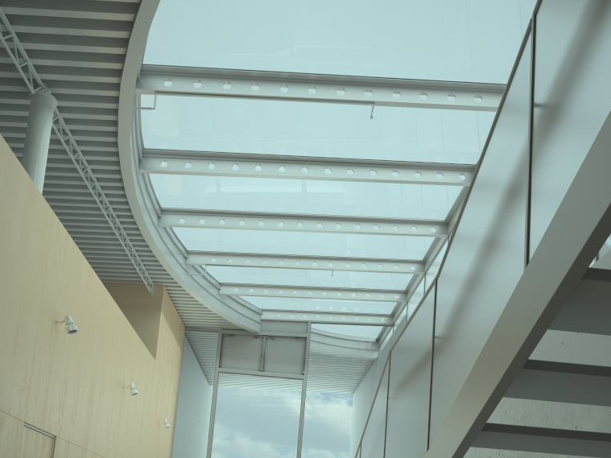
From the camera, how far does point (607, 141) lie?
6.10 ft

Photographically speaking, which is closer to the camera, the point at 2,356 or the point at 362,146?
the point at 2,356

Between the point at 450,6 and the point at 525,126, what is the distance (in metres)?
4.69

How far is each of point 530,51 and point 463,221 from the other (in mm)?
904

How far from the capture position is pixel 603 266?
5278 mm

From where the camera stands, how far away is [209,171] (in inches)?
373

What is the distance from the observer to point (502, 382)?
240 cm

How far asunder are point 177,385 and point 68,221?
558 cm

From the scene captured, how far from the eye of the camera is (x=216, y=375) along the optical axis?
1516 cm

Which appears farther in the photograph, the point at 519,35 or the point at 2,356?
the point at 519,35

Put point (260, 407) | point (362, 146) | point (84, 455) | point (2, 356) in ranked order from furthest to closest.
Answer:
point (260, 407), point (362, 146), point (84, 455), point (2, 356)

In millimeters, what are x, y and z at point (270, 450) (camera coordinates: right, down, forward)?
(-815, 4747, 14527)

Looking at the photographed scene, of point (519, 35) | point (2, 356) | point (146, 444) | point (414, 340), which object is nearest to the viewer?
point (414, 340)

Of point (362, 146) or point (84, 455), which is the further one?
point (362, 146)

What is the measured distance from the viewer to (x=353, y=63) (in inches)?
307

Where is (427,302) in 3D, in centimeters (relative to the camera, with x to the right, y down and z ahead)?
(71, 41, 402)

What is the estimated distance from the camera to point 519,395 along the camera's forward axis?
111 inches

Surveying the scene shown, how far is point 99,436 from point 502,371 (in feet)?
24.5

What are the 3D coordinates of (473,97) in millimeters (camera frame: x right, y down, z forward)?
(1832, -1357, 8108)

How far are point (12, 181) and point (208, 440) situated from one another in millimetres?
9767

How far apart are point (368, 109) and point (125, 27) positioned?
2942 millimetres

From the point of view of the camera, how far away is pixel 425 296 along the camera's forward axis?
162 inches

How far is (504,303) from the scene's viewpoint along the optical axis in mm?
2552
